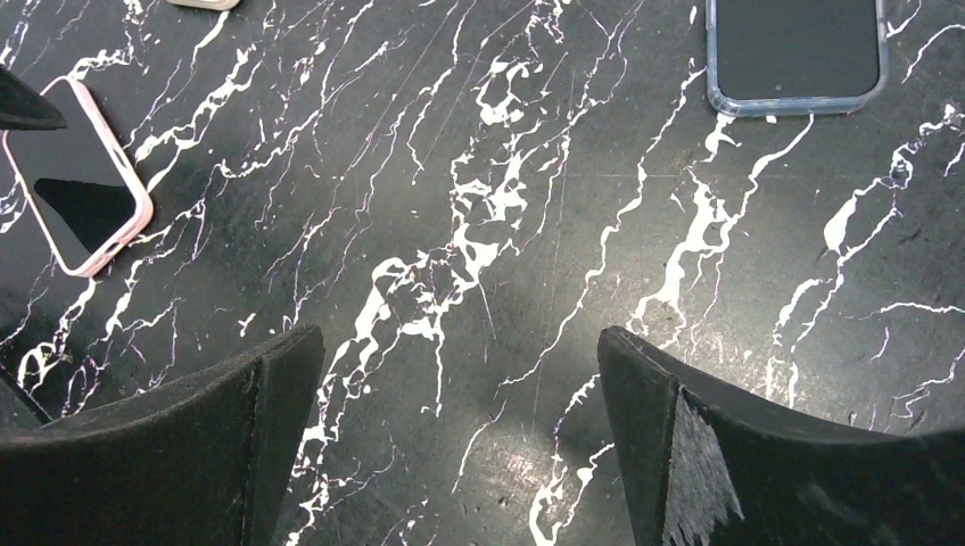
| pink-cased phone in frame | yes |
